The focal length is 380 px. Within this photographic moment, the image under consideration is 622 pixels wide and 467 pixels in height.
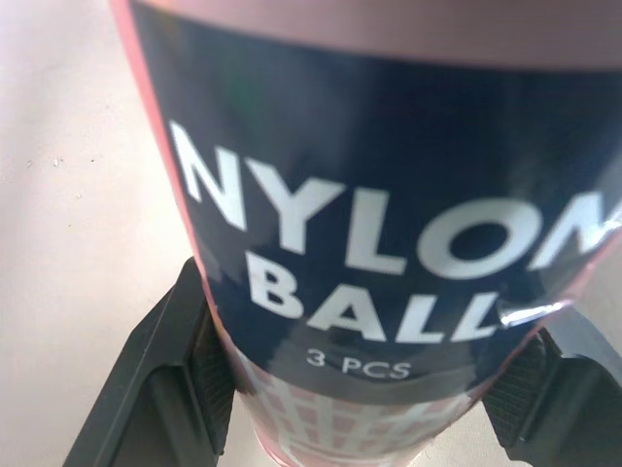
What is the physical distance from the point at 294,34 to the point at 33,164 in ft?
0.490

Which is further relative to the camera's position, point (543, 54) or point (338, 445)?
point (338, 445)

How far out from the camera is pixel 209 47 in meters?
0.041

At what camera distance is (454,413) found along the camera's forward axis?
0.065m

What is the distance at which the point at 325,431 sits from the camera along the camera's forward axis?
64 mm

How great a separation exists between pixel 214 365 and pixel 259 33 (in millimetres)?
52

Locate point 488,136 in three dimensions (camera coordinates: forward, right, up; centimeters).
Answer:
(4.0, 1.9, 1.0)

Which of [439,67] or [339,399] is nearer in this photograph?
[439,67]

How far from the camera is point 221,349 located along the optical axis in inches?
2.65

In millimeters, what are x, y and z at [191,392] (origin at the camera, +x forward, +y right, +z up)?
(60, -19, -26)

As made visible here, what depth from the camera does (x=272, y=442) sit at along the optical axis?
7.7 cm

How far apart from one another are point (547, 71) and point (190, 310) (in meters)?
0.058

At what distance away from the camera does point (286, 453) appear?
76 millimetres

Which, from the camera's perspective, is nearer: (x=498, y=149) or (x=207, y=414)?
(x=498, y=149)

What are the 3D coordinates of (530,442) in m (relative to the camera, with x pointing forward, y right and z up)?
(0.065, 0.037, -0.036)

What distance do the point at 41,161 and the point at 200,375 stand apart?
0.426 ft

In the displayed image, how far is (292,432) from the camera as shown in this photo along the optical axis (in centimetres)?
6.8

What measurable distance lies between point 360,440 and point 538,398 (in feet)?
0.098

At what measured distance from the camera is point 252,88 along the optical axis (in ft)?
0.137

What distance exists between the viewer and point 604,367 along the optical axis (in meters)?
0.056
